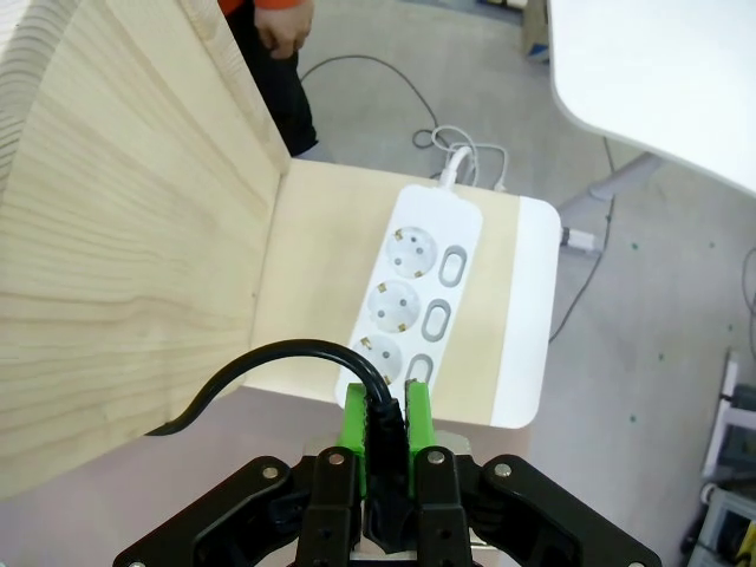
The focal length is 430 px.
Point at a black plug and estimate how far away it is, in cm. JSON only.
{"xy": [380, 431], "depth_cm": 13.2}
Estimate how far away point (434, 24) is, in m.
1.388
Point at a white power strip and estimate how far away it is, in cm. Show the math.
Position in the image: (414, 301)
Endpoints: (368, 281), (457, 310)
Size in pixels = √((457 − 368)² + (310 − 281)²) = 94 px
Physical size ≈ 6.8 cm
Depth = focal length × physical size ÷ size in pixels = 430 × 6.8 ÷ 94 = 31.1 cm
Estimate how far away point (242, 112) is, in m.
0.233
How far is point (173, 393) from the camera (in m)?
0.202
